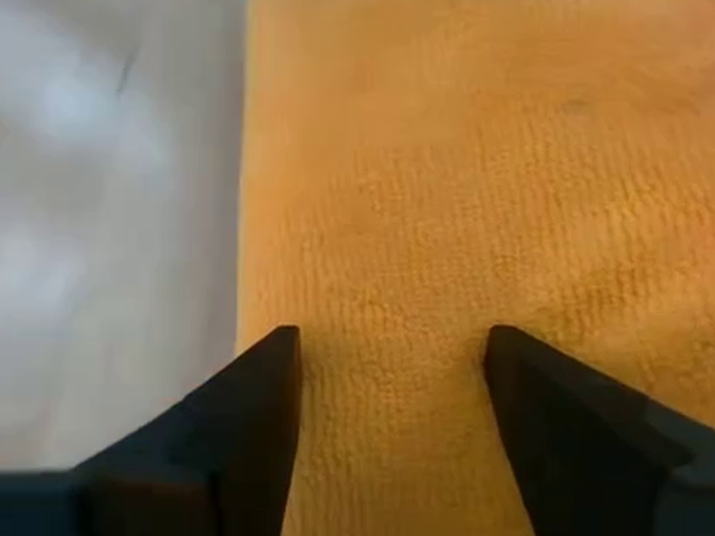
(1) How far back from the lens is point (488, 148)? A rough figure will do.
Solution: 126 mm.
(2) Which has the larger distance to the camera, point (321, 535) or point (228, 58)?
Solution: Point (228, 58).
(3) Work out whether point (519, 498) or point (510, 179) is the more distant one.
Solution: Point (510, 179).
